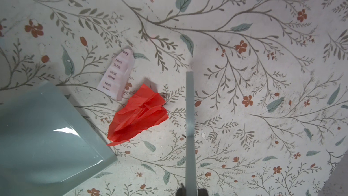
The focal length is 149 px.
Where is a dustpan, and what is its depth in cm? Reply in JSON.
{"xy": [35, 140], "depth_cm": 19.4}
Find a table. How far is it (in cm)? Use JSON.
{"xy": [280, 145], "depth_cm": 27.6}
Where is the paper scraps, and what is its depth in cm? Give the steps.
Pixel: (138, 117)
Edges: (112, 146), (161, 95)
Span in pixels = √((161 − 112)² + (146 − 95)²) = 71 px
Real span ≈ 9.9 cm
Distance from the camera = focal length × real span ÷ span in pixels = 149 × 9.9 ÷ 71 = 20.8 cm
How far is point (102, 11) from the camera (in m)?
0.167
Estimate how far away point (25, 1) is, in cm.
15.4
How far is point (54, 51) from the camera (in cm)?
17.3
